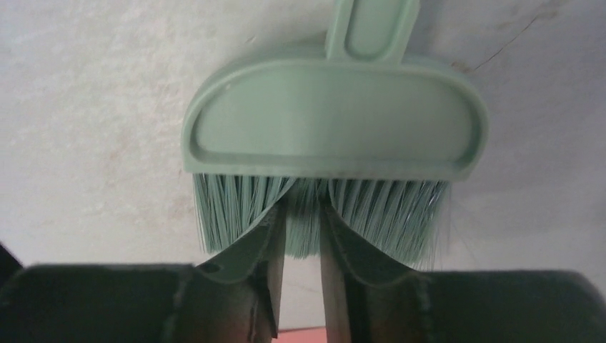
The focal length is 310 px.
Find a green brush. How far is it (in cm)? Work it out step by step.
Location: (341, 124)
Edge pixels: (185, 117), (485, 138)
Size in the image = √((485 - 185)² + (138 - 117)²) = 301 px
Physical size ≈ 12.1 cm
Depth = focal length × physical size / size in the image = 310 × 12.1 / 301 = 12.5 cm
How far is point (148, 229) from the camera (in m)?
0.161
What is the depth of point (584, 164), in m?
0.143
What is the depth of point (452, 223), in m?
0.161
